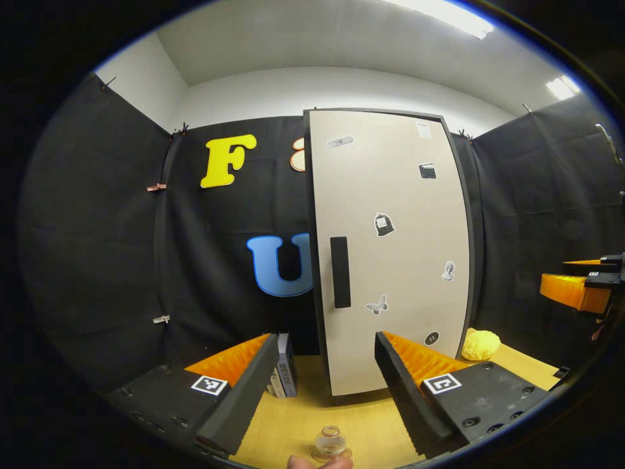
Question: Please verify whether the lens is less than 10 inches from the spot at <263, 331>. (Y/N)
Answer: N

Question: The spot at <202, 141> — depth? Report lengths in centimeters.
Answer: I'd estimate 92.4 centimeters.

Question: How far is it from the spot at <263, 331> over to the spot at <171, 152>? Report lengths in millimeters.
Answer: It comes to 1188 millimeters.

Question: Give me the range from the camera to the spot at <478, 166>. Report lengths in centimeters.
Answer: Roughly 89.7 centimeters.

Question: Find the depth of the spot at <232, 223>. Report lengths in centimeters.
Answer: The spot at <232, 223> sits about 89.5 centimeters away.

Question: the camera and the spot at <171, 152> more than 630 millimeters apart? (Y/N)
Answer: Y

